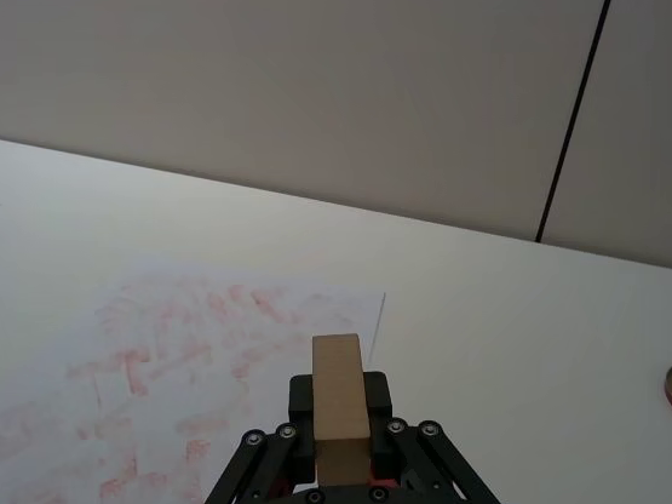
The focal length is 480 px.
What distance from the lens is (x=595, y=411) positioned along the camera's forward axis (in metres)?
0.28

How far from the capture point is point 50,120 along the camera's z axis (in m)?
0.56

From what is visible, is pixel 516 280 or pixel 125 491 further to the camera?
pixel 516 280

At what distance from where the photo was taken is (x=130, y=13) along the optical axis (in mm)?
462

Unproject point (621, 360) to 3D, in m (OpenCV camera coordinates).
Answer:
(0.188, 0.071, 0.314)

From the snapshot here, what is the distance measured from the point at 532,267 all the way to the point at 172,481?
0.31 metres

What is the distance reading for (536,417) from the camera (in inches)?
10.79

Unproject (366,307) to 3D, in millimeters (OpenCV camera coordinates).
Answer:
(22, 41, 352)

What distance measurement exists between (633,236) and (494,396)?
8.82 inches

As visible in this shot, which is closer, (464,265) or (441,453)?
(441,453)

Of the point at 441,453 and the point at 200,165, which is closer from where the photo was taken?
the point at 441,453

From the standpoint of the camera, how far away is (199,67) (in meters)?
0.47

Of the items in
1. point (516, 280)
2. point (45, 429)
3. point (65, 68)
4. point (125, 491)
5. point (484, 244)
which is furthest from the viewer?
point (65, 68)

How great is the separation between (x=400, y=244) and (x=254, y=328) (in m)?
0.16

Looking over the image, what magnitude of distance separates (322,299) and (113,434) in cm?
16.6

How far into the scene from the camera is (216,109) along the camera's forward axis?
1.590 feet

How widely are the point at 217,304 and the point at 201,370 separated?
6.5 centimetres

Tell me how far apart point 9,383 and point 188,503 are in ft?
0.46

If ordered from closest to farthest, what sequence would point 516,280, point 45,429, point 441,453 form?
point 441,453, point 45,429, point 516,280

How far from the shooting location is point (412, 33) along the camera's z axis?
15.29 inches

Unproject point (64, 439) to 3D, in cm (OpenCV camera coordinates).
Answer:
(-14.3, 9.9, 24.4)

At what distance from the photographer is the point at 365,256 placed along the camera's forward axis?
0.41 meters

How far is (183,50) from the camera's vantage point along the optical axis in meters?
0.46
